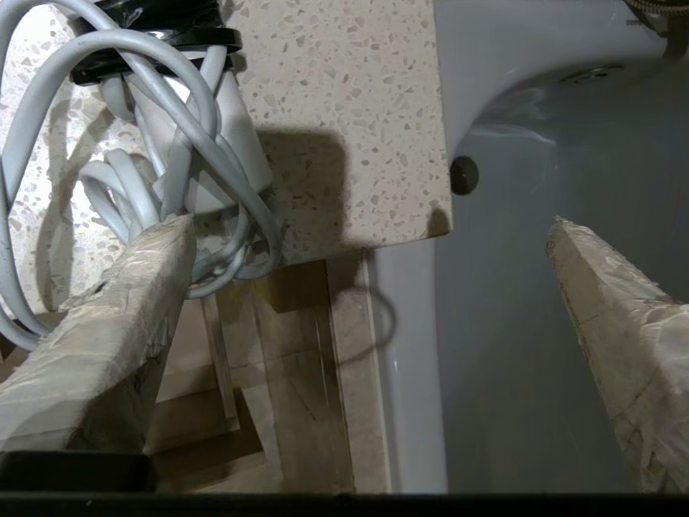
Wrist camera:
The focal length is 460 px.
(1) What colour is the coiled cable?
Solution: Light grey
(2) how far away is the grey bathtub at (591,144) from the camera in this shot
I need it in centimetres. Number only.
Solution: 86.0
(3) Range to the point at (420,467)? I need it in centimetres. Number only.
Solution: 54.0
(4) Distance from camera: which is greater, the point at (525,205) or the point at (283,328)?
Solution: point at (525,205)
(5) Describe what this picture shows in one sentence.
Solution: Two tape-wrapped gripper fingers reach over a bathroom scene with a coiled cable on a speckled countertop beside a bathtub.
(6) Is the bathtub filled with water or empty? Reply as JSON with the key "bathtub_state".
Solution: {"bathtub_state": "empty"}
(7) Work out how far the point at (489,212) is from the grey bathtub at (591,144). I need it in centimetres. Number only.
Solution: 21.8
